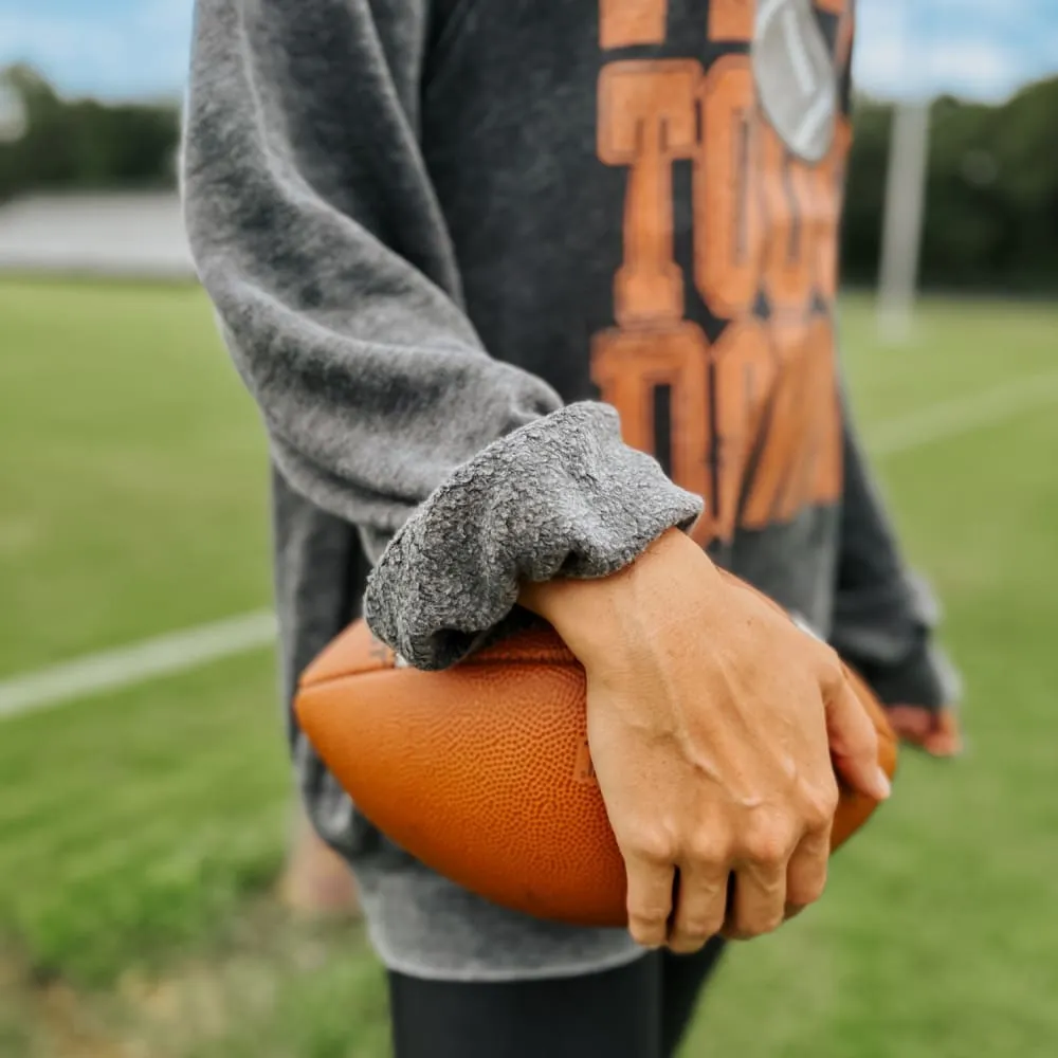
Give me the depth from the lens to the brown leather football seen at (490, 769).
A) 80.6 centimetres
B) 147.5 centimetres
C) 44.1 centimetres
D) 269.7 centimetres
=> A
